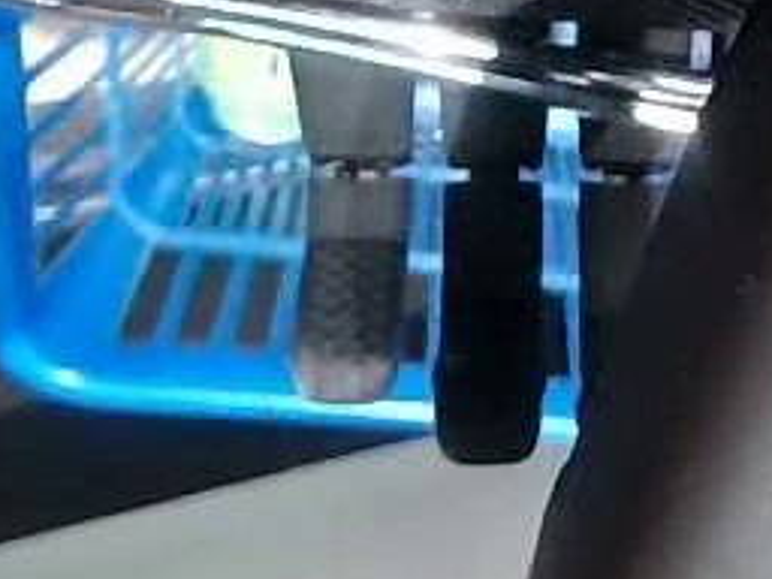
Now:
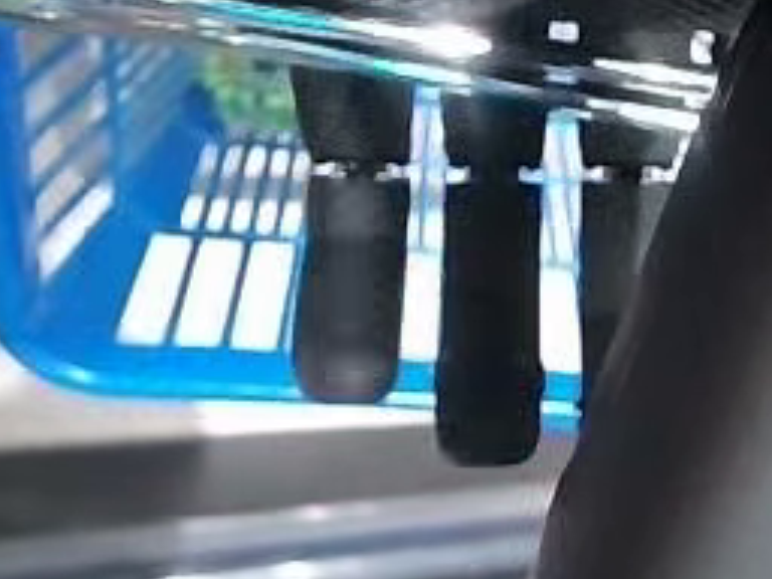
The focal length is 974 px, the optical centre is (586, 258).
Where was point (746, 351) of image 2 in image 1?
on the gripper
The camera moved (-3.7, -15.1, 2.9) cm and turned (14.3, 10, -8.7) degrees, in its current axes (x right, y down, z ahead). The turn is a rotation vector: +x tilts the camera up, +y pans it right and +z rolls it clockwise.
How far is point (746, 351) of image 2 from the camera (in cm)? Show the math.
Same point in image 1: it moves with the camera, so can't triangulate
Depth by eye: about 7.2 cm
